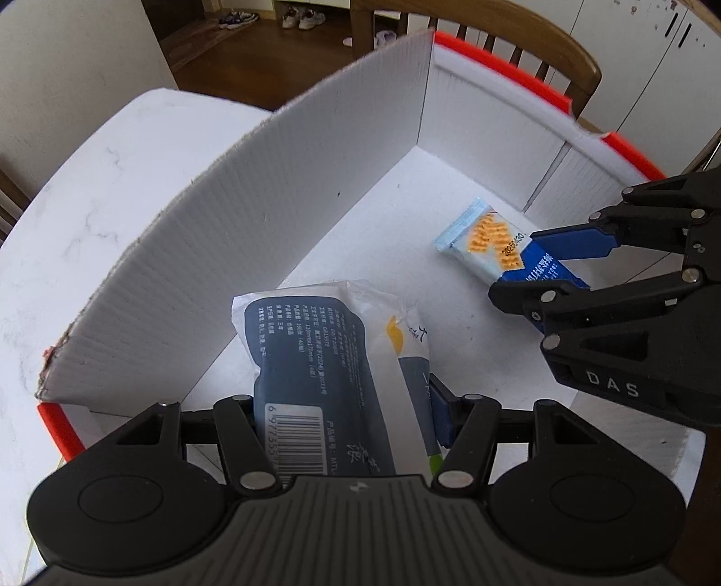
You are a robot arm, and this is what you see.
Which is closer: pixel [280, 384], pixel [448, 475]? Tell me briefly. Pixel [448, 475], by the look of it.
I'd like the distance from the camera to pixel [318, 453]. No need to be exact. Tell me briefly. 3 in.
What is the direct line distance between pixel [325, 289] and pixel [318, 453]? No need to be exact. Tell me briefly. I'd say 3 in.
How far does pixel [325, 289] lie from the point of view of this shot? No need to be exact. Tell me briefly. About 5 in.
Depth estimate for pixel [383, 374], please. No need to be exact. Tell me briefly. 4 in or so.
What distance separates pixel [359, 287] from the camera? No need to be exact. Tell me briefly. Maybe 5 in.
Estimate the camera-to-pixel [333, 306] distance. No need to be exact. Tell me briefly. I'd estimate 5 in.
